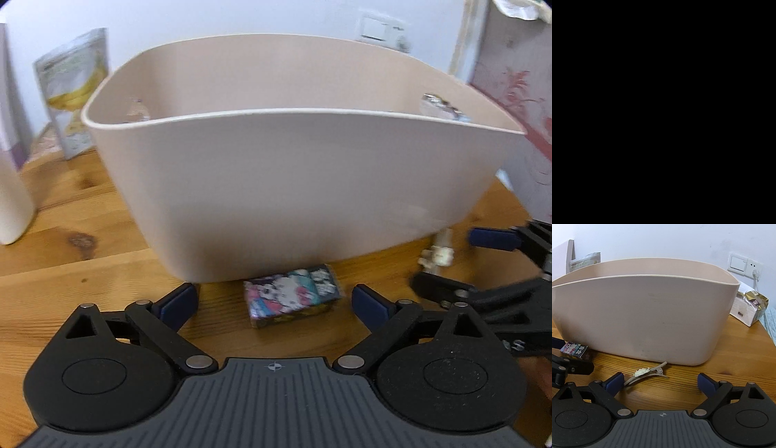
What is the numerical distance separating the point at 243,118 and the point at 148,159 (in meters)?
0.034

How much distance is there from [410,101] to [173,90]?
265 millimetres

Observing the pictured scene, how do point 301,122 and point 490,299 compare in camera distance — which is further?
point 490,299

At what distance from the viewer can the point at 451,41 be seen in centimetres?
49.4

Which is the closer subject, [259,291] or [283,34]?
[259,291]

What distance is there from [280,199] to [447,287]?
118 mm

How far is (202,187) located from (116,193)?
179mm

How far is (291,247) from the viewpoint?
135 millimetres

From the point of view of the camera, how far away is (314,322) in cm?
14.9

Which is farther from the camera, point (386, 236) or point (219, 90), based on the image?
point (219, 90)

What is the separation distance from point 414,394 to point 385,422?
0.011 metres

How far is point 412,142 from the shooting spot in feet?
0.293

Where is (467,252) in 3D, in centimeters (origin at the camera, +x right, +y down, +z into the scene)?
(18.0, 2.5, 19.0)

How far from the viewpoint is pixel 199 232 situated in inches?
4.32

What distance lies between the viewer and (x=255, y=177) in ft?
0.296

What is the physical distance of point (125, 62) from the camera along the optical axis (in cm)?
13.1

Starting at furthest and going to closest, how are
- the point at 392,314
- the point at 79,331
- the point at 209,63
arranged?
1. the point at 209,63
2. the point at 392,314
3. the point at 79,331

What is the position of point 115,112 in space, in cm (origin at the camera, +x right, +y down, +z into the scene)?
(-9.0, -6.3, 11.4)

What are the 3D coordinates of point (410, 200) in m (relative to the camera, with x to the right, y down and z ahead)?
(0.073, -0.014, 0.125)

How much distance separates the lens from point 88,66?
0.210 meters

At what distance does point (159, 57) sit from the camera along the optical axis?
177 millimetres

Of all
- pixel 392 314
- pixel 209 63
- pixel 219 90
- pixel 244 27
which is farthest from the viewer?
pixel 244 27

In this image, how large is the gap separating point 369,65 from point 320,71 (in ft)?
0.212
